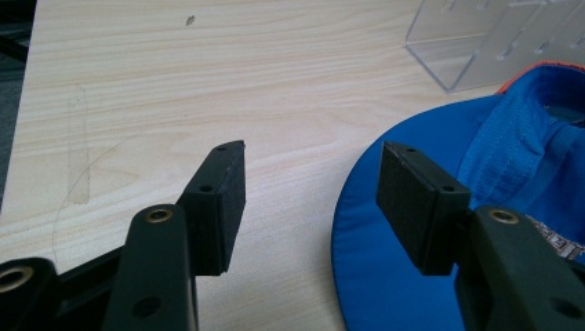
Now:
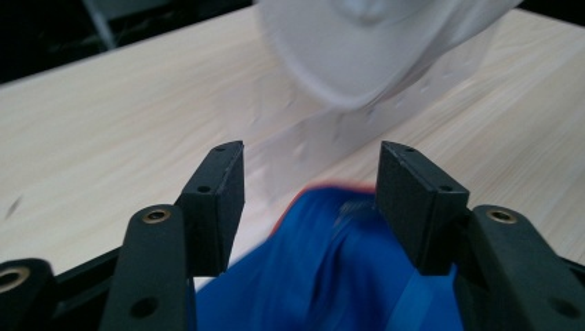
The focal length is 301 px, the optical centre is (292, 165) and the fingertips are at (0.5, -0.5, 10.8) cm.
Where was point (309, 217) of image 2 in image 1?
[530, 99]
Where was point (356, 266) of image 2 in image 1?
[575, 156]
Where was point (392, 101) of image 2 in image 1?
out of view
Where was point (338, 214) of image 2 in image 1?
[544, 110]
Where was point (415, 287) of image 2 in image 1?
out of view
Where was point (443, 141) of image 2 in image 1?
out of view
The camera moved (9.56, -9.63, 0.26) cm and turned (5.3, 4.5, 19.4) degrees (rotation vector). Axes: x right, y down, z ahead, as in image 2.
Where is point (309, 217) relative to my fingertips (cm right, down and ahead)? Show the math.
In image 1: (530, 99)
Lens distortion: small
With the camera's turn undone = (530, 99) rotated by (-5.3, -4.5, -19.4) degrees = (461, 65)
Disparity in x = 461 - 309 = 152 px
Pixels from centre = 461 - 292 = 169 px
Depth = (focal length × move right - pixels from centre × move ahead) / disparity = (301 × 9.56 - 169 × 0.26) / 152 = (2877.56 - 43.94) / 152 = 2833.62 / 152 = 18.6 cm
Right of the camera = (x - centre x) × depth / focal length = (309 - 292) × 18.6 / 301 = 1.1 cm
Down from the camera = (y - centre y) × depth / focal length = (217 - 165) × 18.6 / 301 = 3.2 cm
Offset = (right, down, depth) - fingertips = (1.1, 3.2, 18.6) - (0.5, -0.5, 10.8) = (0.6, 3.7, 7.8) cm
Is that point where the fingertips would close? no
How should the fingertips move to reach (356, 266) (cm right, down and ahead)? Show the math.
In image 1: (575, 156)
Lens distortion: small
With the camera's turn undone = (575, 156) rotated by (-5.3, -4.5, -19.4) degrees = (518, 100)
Disparity in y = 100 - 266 = -166 px
Pixels from centre = 100 - 165 = -65 px
Depth = (focal length × move down - pixels from centre × move ahead) / disparity = (301 × (-9.63) - (-65) × 0.26) / (-166) = (-2898.63 - (-16.9)) / (-166) = -2881.73 / (-166) = 17.4 cm
Right of the camera = (x - centre x) × depth / focal length = (356 - 292) × 17.4 / 301 = 3.7 cm
Down from the camera = (y - centre y) × depth / focal length = (266 - 165) × 17.4 / 301 = 5.8 cm
Offset = (right, down, depth) - fingertips = (3.7, 5.8, 17.4) - (0.5, -0.5, 10.8) = (3.2, 6.3, 6.6) cm
Is that point where the fingertips would close? no
